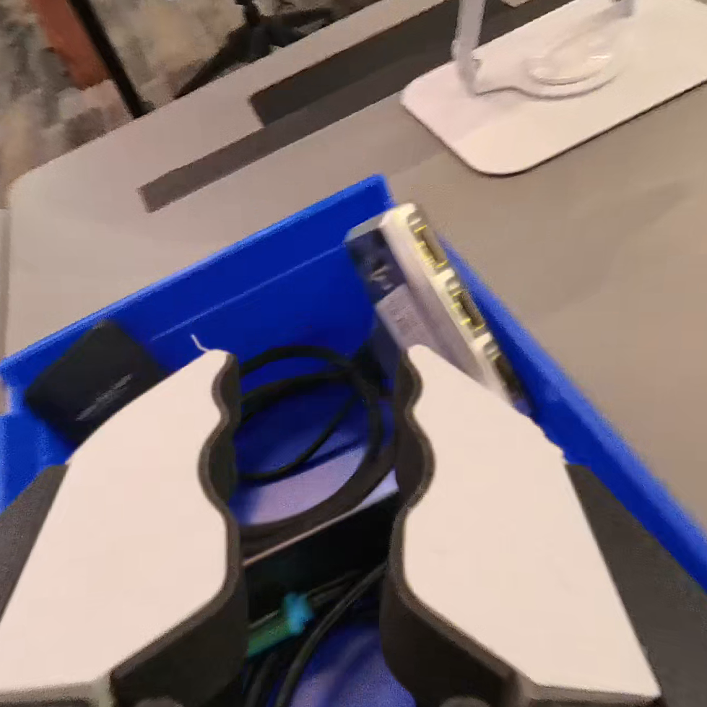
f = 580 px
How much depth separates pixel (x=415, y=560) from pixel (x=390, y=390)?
22.2cm.
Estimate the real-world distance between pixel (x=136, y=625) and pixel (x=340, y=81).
58.8cm.
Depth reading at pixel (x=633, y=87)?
45.3cm.
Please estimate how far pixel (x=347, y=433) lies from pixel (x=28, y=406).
16.3cm.
